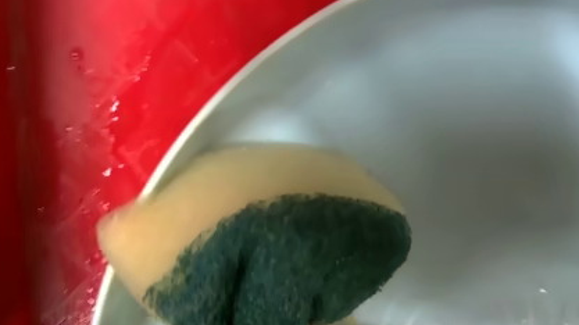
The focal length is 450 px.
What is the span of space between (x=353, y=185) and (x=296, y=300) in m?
0.035

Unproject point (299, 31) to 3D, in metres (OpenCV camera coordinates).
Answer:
(0.002, -0.028, 0.099)

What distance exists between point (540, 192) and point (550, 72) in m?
0.031

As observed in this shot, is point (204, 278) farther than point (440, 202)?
No

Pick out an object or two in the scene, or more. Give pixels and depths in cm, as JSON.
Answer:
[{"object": "sponge", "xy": [268, 265], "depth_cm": 7.7}]

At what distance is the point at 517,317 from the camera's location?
12.7 cm

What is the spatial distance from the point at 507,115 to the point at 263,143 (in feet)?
0.201

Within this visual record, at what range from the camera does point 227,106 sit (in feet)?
0.322

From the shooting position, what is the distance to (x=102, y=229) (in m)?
0.098

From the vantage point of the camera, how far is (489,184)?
4.59 inches

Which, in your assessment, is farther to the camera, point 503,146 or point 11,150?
point 503,146

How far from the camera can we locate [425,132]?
0.357 ft

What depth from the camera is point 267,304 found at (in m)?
0.076

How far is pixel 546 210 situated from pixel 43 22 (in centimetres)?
12.9

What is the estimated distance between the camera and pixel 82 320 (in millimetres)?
101

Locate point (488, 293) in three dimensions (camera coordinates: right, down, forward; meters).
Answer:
(0.054, 0.036, 0.123)

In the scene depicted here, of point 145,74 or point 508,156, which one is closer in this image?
point 145,74

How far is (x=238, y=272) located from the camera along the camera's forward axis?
78mm
